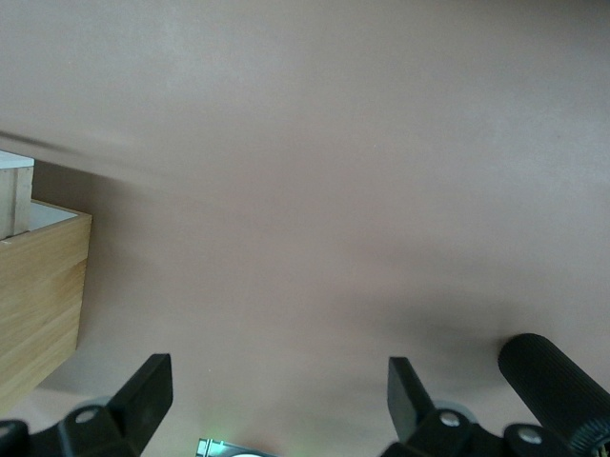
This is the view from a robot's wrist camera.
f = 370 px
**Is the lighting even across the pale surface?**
No, there are soft shadows beside the wooden object and near the black cylinder at the lower right.

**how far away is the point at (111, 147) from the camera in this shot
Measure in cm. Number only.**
55

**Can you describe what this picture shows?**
A plain, pale surface fills most of the view, with part of a light wooden box-like object on the left and black gripper parts along the bottom edge.

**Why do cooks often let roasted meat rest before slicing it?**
Resting helps the meat hold on to more of its juices when it's cut.

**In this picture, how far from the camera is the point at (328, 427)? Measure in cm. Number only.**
66

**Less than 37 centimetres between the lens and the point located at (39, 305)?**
No.

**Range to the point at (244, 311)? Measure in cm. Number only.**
61

